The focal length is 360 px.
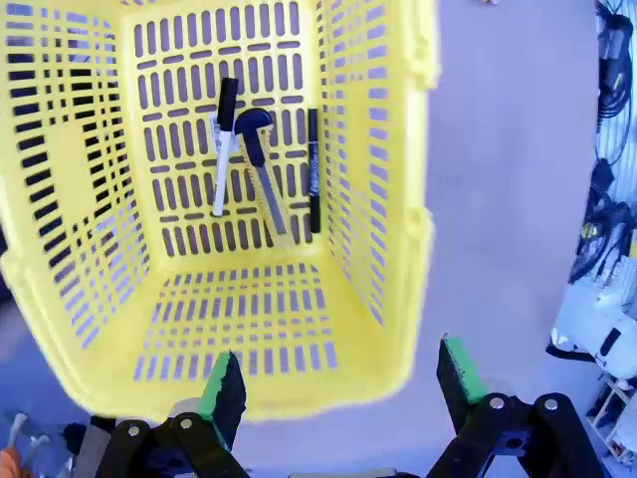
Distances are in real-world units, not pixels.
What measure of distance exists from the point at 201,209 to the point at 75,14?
229mm

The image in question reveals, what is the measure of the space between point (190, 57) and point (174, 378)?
28.5 cm

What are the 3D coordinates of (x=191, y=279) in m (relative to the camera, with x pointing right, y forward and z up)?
(-0.132, 0.363, -0.041)

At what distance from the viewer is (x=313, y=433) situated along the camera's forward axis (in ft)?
1.736

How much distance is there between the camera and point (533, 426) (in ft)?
0.273

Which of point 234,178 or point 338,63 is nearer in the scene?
point 338,63

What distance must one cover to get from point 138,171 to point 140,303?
0.432 ft

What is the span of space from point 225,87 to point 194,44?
57 millimetres

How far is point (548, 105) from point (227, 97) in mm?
374

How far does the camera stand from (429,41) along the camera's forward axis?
14.5cm

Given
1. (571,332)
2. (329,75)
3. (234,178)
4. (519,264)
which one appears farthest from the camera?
(571,332)

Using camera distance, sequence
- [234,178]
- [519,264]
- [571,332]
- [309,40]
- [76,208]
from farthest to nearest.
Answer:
1. [571,332]
2. [519,264]
3. [234,178]
4. [309,40]
5. [76,208]

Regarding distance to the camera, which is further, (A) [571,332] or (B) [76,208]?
(A) [571,332]

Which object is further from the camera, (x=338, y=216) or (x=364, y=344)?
(x=338, y=216)

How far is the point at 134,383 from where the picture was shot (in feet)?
0.800

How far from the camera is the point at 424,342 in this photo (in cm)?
47.5

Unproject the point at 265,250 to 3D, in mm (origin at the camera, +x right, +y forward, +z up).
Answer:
(-55, 386, -10)

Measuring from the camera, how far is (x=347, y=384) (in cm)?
24.3

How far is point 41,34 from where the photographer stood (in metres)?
0.163

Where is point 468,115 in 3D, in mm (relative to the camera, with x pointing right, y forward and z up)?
(167, 356, 138)

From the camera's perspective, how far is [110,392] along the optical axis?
23.1 centimetres

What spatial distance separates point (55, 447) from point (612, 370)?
9.861 ft

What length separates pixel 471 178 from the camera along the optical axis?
0.387 m
